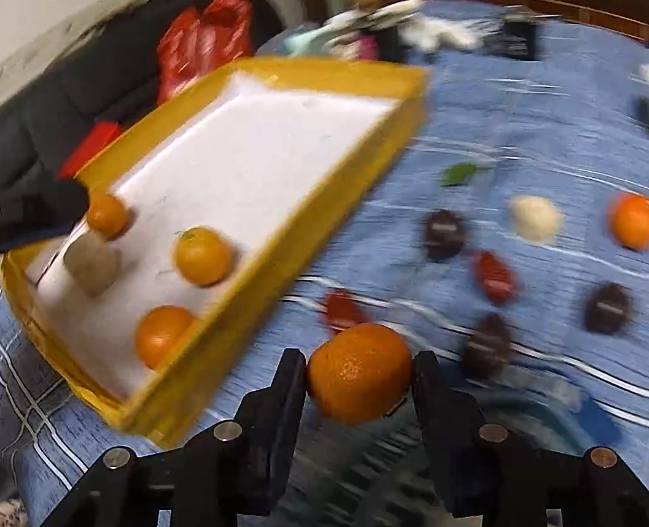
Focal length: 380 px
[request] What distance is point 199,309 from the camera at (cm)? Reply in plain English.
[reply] Seen from the camera, point 199,309 lies at a depth of 20.1 cm.
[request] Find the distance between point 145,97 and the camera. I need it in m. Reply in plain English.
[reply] Measured from the camera, point 145,97 is 1.023 m away.
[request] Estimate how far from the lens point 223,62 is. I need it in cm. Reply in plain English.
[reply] The depth of point 223,62 is 77.7 cm.
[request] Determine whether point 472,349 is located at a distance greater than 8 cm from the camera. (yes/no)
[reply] yes
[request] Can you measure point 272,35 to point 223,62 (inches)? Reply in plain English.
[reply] The distance from point 272,35 to point 223,62 is 25.0 in.
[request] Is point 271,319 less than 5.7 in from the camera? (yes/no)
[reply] no
